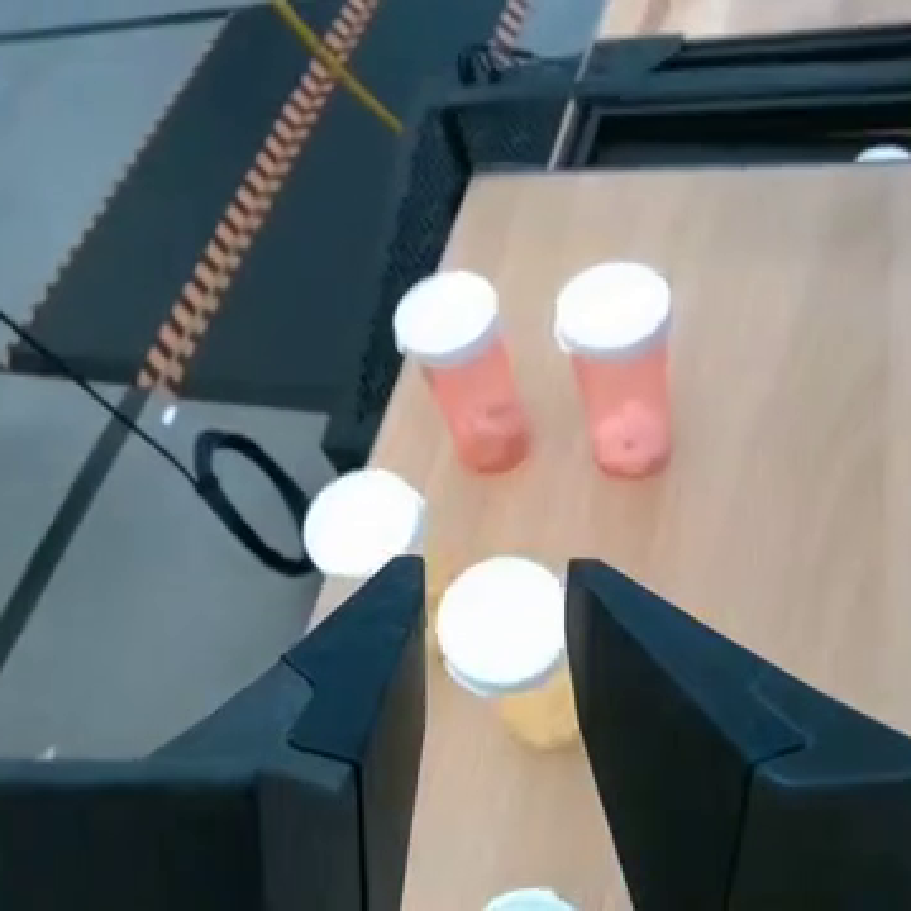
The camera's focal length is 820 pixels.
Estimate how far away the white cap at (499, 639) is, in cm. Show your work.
True size ≈ 2.7 cm
Edges: (499, 557), (499, 694)
Apparent size = 694 - 557 = 137 px
Distance = focal length × true size / apparent size = 820 × 2.7 / 137 = 16.2 cm
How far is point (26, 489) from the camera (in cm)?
171.6
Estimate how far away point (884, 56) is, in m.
0.488
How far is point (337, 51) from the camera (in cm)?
226.6
